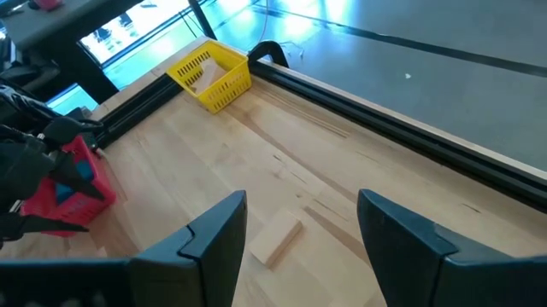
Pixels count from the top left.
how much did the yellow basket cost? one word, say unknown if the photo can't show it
unknown
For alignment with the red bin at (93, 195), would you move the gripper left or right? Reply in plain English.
I'd say left.
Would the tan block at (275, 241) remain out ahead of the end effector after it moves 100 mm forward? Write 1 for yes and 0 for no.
1
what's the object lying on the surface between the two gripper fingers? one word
block
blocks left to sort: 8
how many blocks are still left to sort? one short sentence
There are 8 blocks left to sort.
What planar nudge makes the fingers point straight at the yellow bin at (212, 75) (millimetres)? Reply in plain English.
The move is 127 mm left and 15 mm up.
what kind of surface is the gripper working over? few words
a light wooden tabletop
